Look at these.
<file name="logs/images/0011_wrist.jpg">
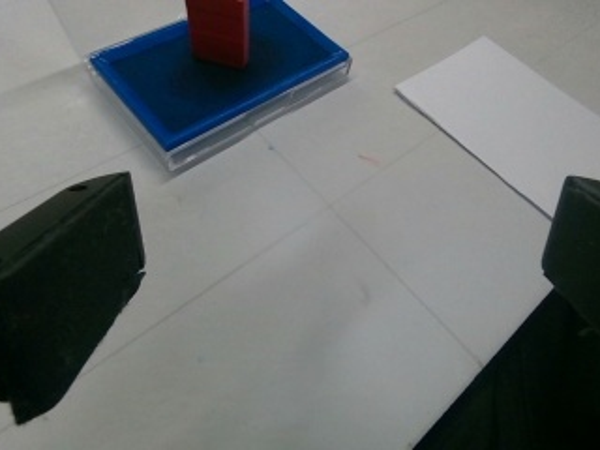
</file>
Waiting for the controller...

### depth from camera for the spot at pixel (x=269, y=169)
about 22.7 cm

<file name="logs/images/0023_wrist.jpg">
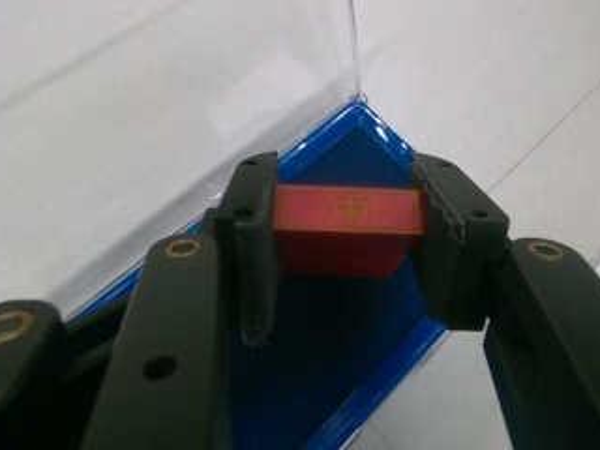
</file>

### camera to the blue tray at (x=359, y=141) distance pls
about 15.4 cm

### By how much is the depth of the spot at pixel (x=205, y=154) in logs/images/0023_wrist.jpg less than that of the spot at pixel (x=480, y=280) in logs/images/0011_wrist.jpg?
3.9 cm

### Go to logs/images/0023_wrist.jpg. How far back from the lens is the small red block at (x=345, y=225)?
about 9.7 cm

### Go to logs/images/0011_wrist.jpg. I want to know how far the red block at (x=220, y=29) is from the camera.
about 22.5 cm

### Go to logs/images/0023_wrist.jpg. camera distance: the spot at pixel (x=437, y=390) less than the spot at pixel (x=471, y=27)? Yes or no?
yes

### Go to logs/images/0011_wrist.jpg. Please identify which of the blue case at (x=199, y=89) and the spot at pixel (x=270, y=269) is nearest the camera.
the spot at pixel (x=270, y=269)

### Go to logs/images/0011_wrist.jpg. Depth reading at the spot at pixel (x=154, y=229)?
about 20.2 cm

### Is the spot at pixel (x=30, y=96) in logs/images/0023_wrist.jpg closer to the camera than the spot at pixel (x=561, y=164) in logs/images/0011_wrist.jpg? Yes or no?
yes

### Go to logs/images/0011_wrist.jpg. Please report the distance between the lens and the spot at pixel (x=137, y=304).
about 18.3 cm

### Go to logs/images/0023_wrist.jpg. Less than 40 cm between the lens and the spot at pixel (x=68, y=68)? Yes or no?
yes

